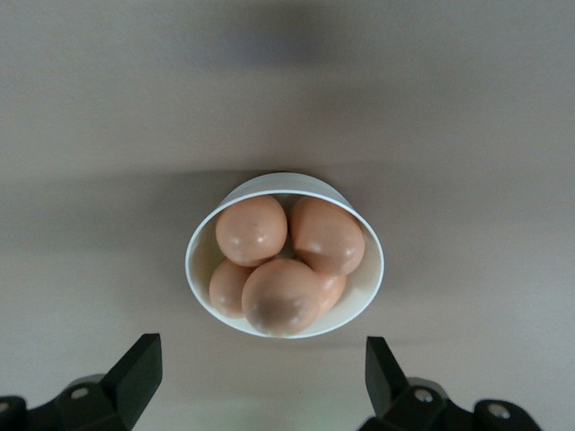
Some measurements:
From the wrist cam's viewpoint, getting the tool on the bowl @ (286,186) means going up.
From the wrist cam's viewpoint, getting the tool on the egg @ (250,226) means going up.
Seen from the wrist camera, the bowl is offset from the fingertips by 9 millimetres to the right.
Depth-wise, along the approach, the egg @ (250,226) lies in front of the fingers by 35 millimetres.
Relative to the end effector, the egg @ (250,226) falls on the left.
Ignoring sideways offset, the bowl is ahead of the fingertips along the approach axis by 40 millimetres.
